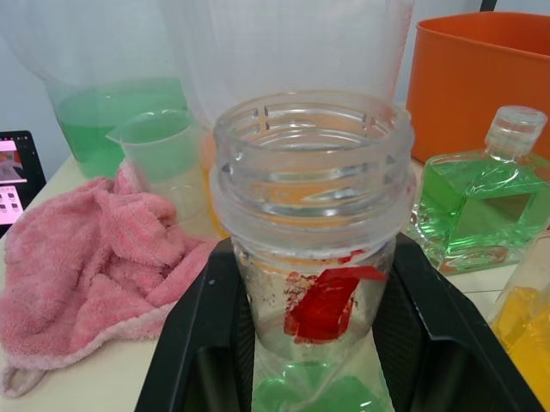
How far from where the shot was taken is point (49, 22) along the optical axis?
28.9 centimetres

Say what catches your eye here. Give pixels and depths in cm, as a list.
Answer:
- pink cloth (95, 275): 25.9 cm

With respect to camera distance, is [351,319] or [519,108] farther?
[519,108]

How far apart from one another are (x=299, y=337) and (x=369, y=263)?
0.022 m

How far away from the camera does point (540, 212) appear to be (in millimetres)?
268

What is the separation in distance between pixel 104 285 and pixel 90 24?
0.725ft

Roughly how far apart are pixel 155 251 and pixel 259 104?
0.697 feet

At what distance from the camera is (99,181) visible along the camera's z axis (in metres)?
0.346

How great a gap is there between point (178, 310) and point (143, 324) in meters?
0.196

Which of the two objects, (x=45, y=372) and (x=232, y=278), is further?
(x=45, y=372)

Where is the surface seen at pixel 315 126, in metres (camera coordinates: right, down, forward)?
(0.009, -0.017, 0.077)

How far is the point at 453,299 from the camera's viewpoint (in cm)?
6.1

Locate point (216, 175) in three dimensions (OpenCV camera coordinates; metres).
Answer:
(-0.011, -0.005, 0.063)

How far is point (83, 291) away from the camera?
247mm

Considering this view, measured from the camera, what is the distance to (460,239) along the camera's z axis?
0.855ft

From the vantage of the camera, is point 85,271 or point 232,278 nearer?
point 232,278

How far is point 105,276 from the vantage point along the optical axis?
0.259m

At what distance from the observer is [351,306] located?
0.213 feet
